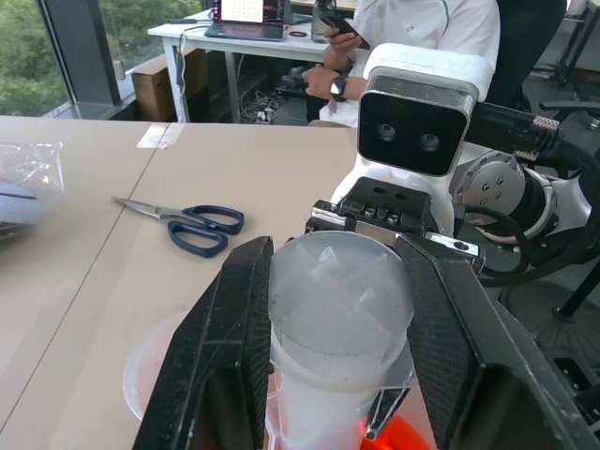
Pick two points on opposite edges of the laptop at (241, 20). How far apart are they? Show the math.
Real size: about 25.7 cm
Edges: (214, 20), (282, 20)
Size in pixels = 282 - 214 = 68 px
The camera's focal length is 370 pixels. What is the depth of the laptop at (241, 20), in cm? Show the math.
Depth = focal length * real size / size in pixels = 370 * 25.7 / 68 = 139.8 cm
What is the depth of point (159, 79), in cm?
138.0
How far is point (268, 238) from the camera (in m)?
0.10
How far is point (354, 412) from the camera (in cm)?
11.2
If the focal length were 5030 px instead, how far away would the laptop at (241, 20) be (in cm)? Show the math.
Depth = focal length * real size / size in pixels = 5030 * 25.7 / 68 = 1901.0 cm
